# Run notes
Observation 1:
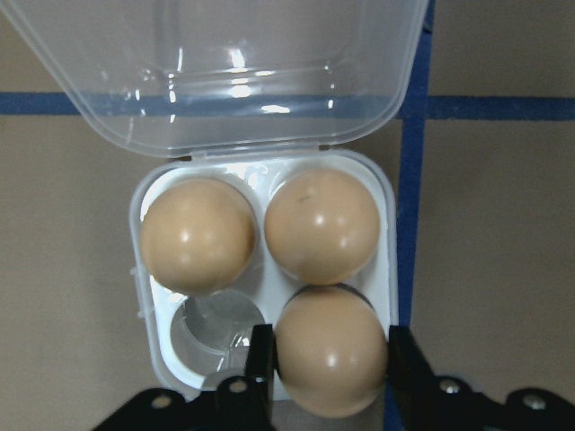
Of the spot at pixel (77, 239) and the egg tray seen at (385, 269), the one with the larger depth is the spot at pixel (77, 239).
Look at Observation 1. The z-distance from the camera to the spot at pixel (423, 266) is 197 mm.
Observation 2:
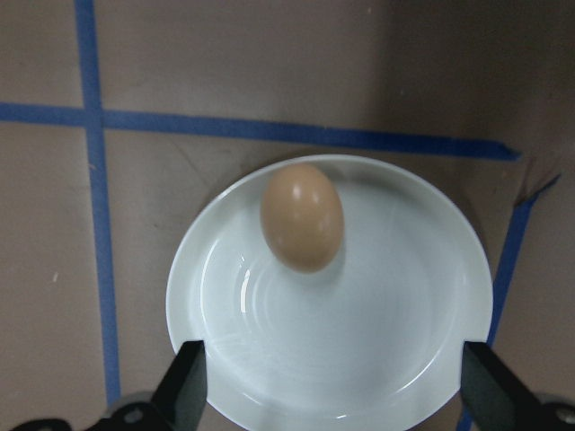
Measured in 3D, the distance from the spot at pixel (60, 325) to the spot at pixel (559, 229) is 303 mm.
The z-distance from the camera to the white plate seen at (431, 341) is 251 mm.
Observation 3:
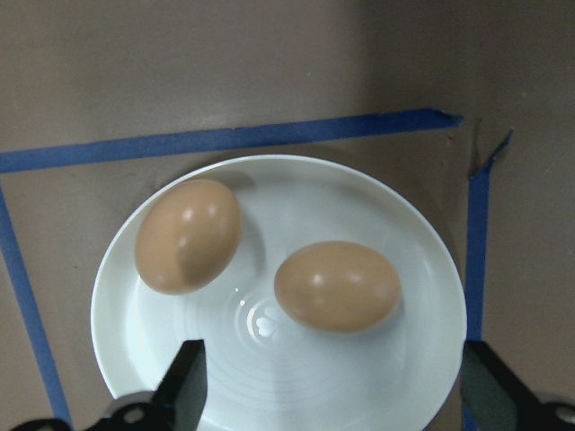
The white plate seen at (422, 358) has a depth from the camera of 217 mm.
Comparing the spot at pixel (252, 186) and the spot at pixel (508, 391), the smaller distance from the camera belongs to the spot at pixel (508, 391).
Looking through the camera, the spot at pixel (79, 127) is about 193 mm away.
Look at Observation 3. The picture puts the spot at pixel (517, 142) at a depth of 192 mm.
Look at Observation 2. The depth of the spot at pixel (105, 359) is 268 mm.
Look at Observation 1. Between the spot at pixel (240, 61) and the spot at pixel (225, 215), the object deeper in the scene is the spot at pixel (240, 61).
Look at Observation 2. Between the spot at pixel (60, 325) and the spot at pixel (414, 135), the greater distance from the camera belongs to the spot at pixel (60, 325).
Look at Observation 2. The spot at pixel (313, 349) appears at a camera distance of 256 mm.
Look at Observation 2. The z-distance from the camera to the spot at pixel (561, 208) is 229 mm.
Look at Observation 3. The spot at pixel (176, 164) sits 198 mm from the camera.
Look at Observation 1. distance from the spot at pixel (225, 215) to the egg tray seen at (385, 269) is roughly 68 mm
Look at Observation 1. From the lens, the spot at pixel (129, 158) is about 190 mm away.
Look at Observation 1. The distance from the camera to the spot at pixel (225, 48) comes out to 180 mm.
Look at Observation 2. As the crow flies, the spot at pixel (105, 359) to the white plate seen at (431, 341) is 206 mm.
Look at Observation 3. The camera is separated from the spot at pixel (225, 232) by 172 mm.
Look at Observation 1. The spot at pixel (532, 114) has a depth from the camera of 183 mm.
